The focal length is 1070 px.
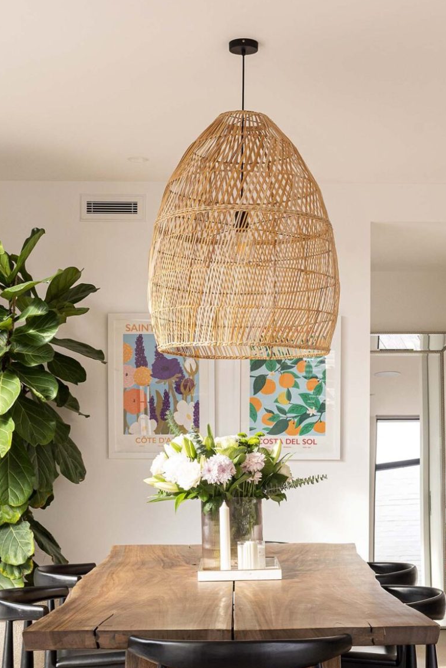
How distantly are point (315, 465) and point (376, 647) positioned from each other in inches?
71.6

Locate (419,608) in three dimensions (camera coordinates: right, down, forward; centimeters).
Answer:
(63, 87, 332)

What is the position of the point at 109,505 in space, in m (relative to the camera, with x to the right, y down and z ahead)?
(-0.63, 0.95, 5.85)

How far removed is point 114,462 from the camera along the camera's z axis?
587cm

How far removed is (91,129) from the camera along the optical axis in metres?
5.06

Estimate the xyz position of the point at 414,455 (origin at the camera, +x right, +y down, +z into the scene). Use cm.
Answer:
(135, 86, 744)

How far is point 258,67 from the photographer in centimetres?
420

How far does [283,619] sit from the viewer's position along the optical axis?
2.76 metres

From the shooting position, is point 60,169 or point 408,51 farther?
point 60,169

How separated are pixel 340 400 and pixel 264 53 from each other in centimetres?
233

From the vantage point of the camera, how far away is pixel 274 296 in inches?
143

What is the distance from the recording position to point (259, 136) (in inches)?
142

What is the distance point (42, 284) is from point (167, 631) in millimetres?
3385

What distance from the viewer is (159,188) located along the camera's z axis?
6.03 metres

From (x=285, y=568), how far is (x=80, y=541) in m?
2.23

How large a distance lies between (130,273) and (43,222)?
21.7 inches

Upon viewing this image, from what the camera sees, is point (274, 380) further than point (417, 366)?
No

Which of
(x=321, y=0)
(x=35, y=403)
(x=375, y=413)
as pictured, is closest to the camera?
(x=321, y=0)

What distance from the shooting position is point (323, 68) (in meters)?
4.20

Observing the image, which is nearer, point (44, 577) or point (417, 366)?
point (44, 577)

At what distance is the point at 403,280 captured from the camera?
748cm

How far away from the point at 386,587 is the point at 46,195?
3.13 m

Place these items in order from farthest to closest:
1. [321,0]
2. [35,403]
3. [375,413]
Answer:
[375,413] → [35,403] → [321,0]
